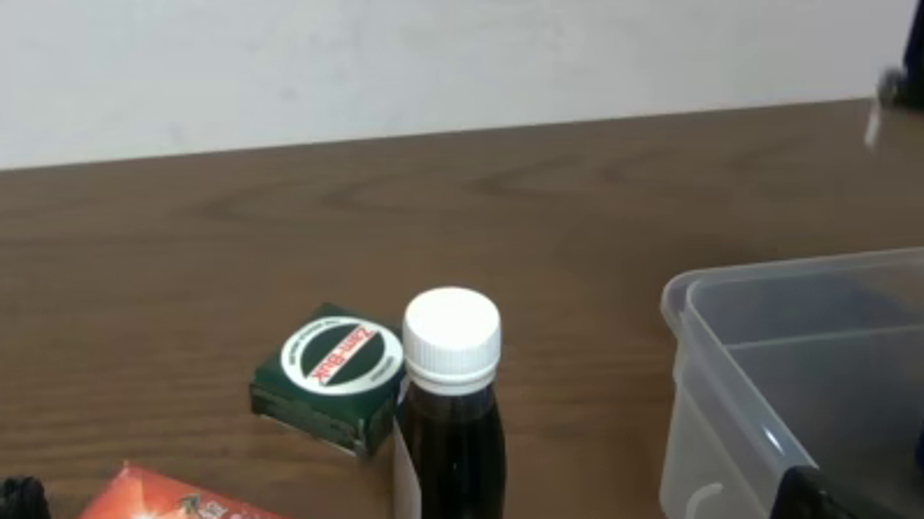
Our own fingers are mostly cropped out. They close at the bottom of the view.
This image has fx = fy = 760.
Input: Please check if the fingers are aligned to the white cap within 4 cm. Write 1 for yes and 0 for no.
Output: 0
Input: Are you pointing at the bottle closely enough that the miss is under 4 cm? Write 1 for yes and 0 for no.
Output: 0
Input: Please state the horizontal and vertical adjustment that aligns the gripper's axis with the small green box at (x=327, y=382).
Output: left 3 cm, then down 13 cm
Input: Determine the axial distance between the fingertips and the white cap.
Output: 12 cm
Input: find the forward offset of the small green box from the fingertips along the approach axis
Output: 20 cm
